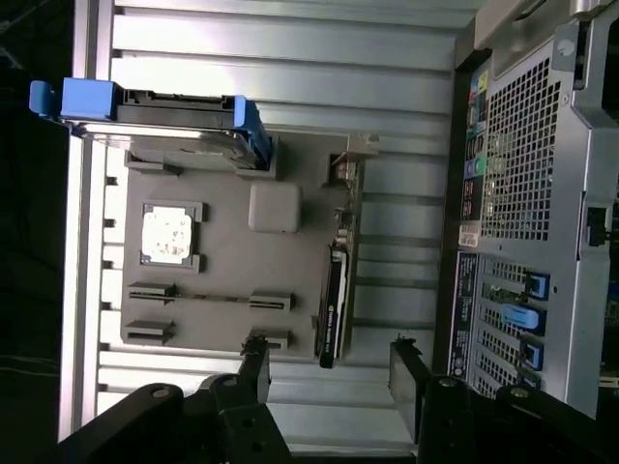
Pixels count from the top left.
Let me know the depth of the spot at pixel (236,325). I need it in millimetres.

Approx. 358 mm.

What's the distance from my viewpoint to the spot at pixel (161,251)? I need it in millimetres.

Approx. 341 mm.

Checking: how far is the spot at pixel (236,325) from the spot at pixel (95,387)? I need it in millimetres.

Approx. 156 mm.

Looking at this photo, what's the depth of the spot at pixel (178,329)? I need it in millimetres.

Approx. 358 mm.

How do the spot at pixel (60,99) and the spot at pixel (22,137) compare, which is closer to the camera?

The spot at pixel (60,99).

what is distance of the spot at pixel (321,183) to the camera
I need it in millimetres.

Approx. 327 mm.

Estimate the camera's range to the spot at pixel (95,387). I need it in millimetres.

Approx. 370 mm.

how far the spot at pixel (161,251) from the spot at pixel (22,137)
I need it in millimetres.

Approx. 1229 mm.

